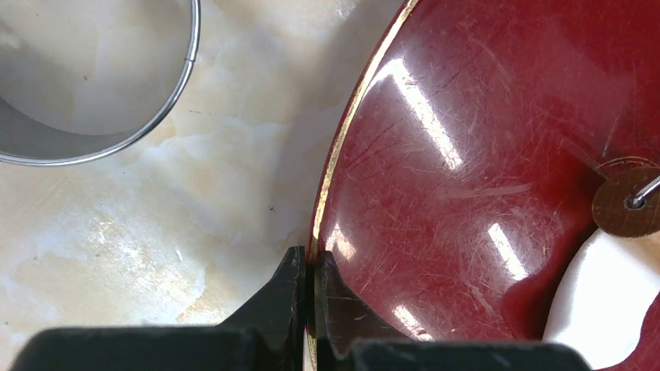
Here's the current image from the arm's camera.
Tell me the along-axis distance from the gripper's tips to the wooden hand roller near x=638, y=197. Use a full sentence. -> For the fingertips to be even with the wooden hand roller near x=638, y=197, the arm must advance 2.0 cm.
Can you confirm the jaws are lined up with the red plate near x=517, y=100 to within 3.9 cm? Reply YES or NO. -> NO
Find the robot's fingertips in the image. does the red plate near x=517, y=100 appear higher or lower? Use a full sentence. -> The red plate near x=517, y=100 is higher in the image.
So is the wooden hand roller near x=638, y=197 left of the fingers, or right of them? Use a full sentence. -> In this image, the wooden hand roller near x=638, y=197 sits on the gripper's right.
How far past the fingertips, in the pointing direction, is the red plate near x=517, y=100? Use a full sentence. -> Along where the gripper points, the separation between its tips and the red plate near x=517, y=100 is 4.5 cm.
